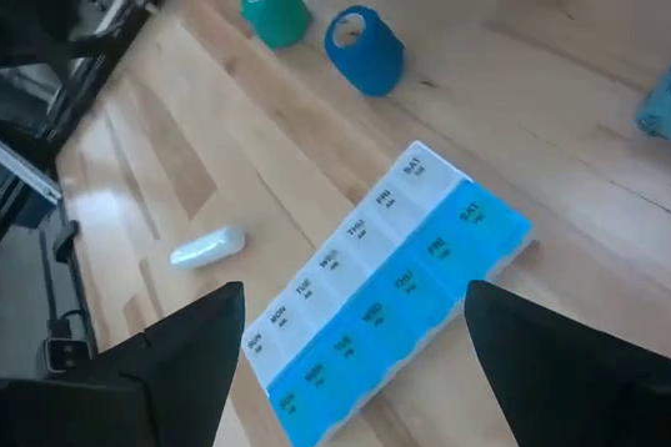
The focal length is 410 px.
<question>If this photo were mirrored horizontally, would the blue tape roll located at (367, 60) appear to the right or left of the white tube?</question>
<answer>Left</answer>
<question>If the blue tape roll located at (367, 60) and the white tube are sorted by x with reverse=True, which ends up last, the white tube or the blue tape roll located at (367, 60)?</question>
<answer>The white tube</answer>
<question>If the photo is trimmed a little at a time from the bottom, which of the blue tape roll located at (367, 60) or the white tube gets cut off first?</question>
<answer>The white tube</answer>
